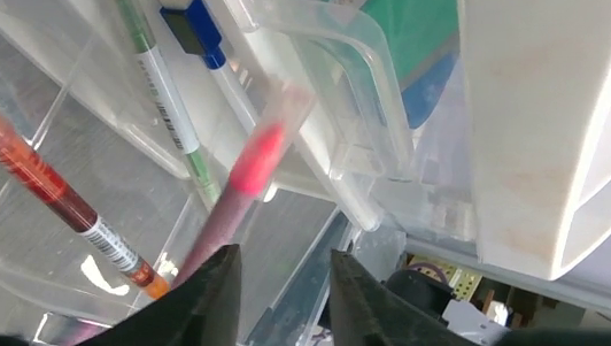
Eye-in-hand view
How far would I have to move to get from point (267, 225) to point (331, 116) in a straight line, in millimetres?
approximately 276 mm
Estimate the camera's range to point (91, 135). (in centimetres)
approximately 26.3 cm
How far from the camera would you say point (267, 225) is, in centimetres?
approximately 45.4 cm
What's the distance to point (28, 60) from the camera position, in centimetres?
approximately 22.3 cm
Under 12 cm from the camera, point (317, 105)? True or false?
false
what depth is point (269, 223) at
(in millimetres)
approximately 455 mm
